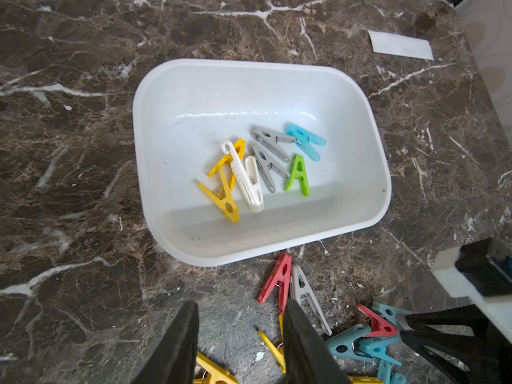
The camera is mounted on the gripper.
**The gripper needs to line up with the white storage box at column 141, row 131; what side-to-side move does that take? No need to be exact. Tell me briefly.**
About 7 centimeters to the left.

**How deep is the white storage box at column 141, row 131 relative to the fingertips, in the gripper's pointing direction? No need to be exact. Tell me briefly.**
It's 10 centimeters.

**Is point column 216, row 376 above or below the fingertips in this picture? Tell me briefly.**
In the picture, point column 216, row 376 is below the fingertips.

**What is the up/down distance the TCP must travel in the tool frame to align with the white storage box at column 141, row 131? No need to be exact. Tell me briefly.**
Should be 5 centimeters up.

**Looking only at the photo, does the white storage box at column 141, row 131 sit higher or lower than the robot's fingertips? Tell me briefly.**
The white storage box at column 141, row 131 is higher in the photo.

